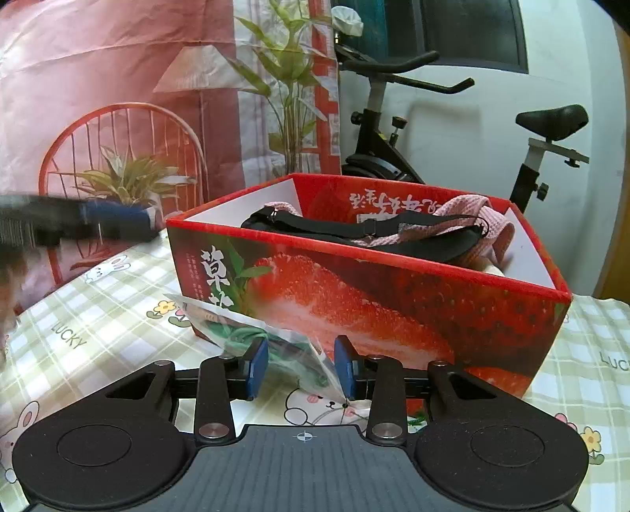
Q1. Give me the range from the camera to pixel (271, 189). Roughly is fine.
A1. 37 centimeters.

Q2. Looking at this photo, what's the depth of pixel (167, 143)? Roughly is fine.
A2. 57 centimeters.

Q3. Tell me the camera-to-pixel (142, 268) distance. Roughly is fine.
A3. 44 centimeters.

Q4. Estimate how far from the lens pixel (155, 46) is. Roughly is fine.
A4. 44 centimeters.

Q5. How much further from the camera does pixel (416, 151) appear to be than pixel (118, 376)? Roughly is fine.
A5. 88 centimeters.

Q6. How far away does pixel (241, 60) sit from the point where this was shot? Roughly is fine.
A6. 60 centimeters.

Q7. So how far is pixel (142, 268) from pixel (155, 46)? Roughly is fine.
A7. 50 centimeters.

